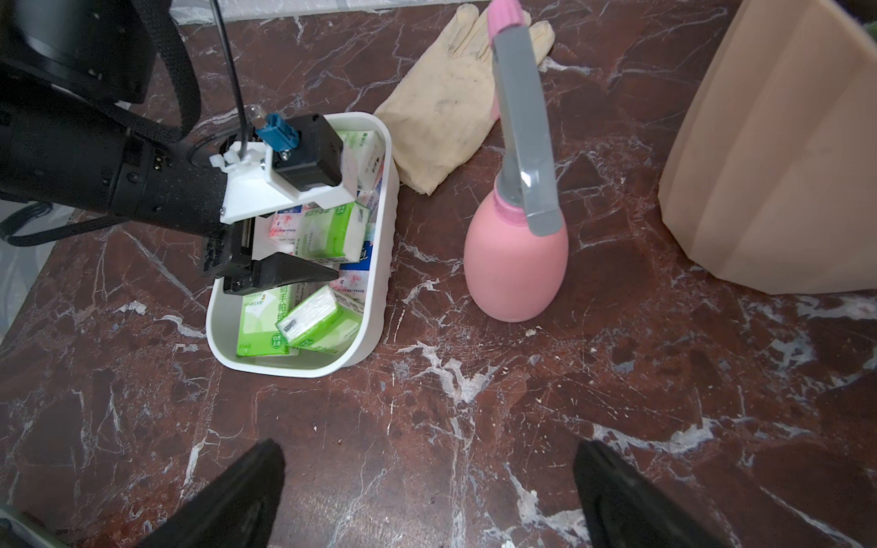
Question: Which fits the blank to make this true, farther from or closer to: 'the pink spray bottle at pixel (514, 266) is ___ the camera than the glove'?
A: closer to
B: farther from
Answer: A

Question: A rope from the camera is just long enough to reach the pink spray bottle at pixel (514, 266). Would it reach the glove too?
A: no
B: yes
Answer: A

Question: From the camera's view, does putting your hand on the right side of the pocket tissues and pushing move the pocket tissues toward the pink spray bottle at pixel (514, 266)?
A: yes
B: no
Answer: B

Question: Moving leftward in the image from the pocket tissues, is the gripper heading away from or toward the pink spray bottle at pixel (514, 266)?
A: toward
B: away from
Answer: B

